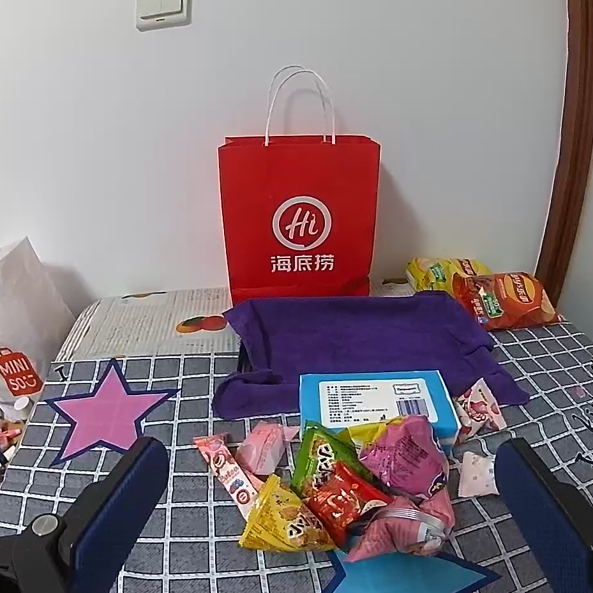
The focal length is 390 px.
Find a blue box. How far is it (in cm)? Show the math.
Location: (376, 398)
Edge pixels: (299, 387), (453, 410)
Size in the image = √((453 - 299)² + (410 - 387)²) = 156 px
True size ≈ 16.0 cm
Depth = focal length · true size / size in the image = 390 · 16.0 / 156 = 40.0 cm
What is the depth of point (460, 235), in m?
0.755
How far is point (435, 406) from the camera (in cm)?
38.4
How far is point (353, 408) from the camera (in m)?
0.380
